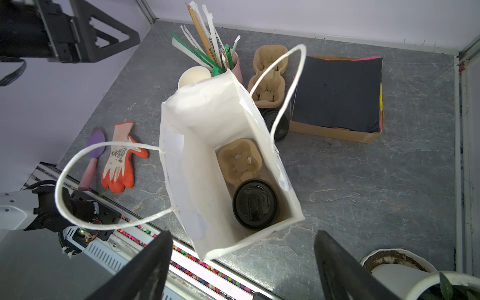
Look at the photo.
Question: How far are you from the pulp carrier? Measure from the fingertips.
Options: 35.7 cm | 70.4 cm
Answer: 35.7 cm

